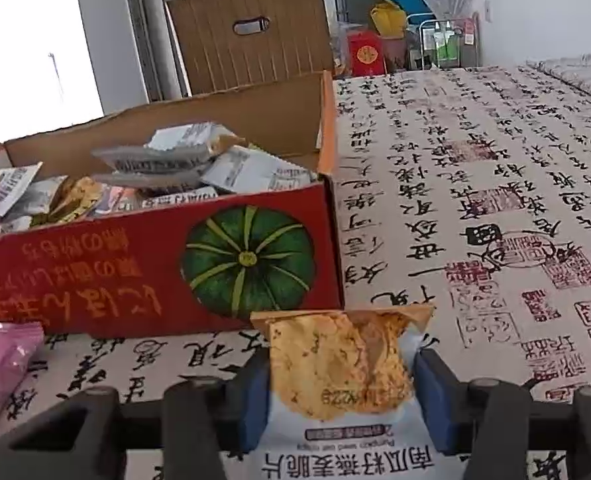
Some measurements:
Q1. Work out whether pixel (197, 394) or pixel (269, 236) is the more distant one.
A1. Pixel (269, 236).

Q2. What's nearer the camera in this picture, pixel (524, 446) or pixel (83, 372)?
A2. Pixel (524, 446).

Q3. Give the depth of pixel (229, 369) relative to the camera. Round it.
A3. 0.21 m.

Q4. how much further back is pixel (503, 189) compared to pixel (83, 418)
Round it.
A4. 0.23 m.

